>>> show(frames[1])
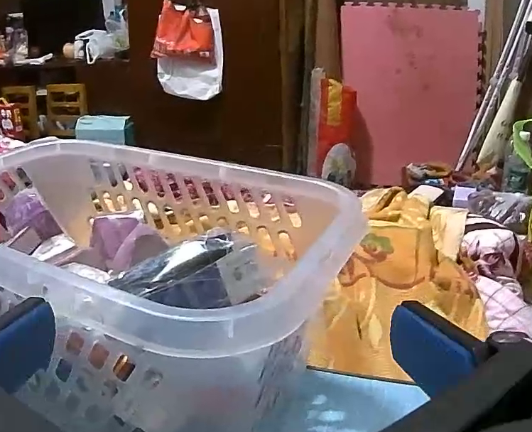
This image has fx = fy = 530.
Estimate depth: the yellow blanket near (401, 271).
0.89 metres
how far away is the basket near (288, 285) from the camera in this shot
0.23 metres
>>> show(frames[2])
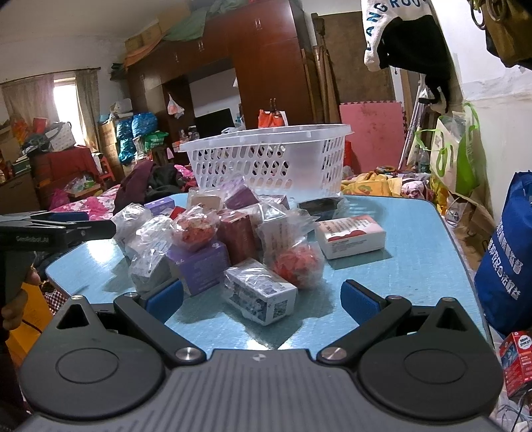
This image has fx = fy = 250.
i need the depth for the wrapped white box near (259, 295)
0.18 metres
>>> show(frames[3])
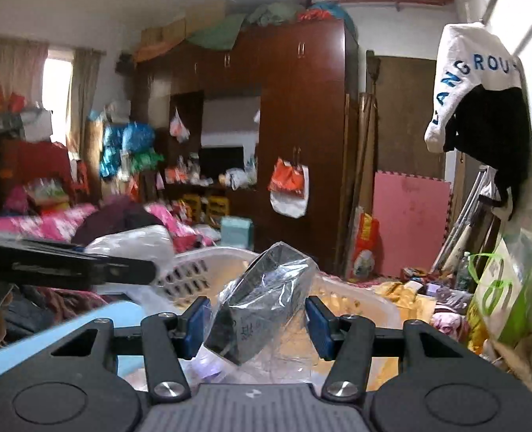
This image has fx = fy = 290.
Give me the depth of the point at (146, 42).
3.11 metres
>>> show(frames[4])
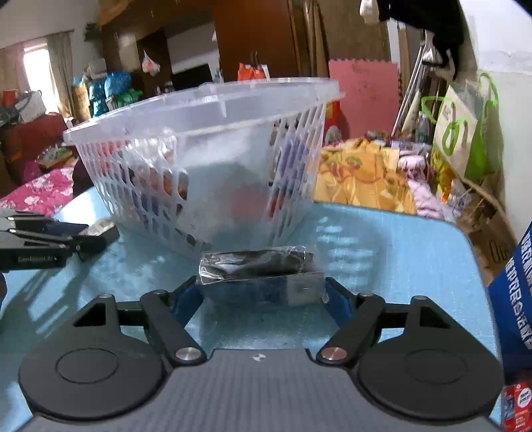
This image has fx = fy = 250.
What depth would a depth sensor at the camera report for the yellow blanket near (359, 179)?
0.73 metres
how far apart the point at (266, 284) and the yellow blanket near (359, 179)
0.70 metres
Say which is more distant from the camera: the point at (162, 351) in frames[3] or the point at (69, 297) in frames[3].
the point at (69, 297) in frames[3]
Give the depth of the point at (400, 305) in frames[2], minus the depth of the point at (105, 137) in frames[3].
-2.98 metres
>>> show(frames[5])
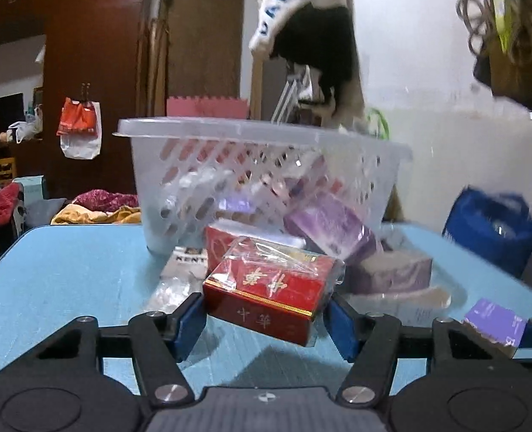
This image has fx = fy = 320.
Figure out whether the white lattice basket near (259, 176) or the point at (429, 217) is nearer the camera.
the white lattice basket near (259, 176)
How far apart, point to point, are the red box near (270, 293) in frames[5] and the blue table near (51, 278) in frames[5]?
0.21 metres
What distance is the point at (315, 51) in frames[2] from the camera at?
2.29 metres
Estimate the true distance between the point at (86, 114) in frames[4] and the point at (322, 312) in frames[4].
3.86 metres
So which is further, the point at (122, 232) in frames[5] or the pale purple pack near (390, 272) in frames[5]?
the point at (122, 232) in frames[5]
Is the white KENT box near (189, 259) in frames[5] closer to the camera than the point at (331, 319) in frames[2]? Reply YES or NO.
NO
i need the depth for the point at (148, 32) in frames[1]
2.43 metres
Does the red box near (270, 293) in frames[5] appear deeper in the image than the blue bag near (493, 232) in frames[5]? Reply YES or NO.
NO
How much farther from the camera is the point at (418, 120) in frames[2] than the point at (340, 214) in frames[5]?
1.21 metres
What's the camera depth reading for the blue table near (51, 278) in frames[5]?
0.23 metres
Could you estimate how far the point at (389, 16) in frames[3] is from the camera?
2.31 metres
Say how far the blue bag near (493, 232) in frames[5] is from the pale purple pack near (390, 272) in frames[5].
0.54 metres
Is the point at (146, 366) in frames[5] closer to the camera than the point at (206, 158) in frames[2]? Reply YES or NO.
YES
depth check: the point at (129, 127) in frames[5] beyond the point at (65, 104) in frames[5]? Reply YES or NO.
NO
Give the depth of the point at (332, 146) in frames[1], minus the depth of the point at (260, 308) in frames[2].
2.41 metres
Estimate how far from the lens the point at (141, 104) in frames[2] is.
3.10 metres
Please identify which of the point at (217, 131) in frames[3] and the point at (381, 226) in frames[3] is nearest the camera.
the point at (381, 226) in frames[3]
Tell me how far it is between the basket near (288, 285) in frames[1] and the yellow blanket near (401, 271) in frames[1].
0.70 metres
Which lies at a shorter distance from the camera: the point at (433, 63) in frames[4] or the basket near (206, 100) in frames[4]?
the basket near (206, 100) in frames[4]
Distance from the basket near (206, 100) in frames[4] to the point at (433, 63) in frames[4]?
1.27 metres
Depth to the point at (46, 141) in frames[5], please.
1.95 metres
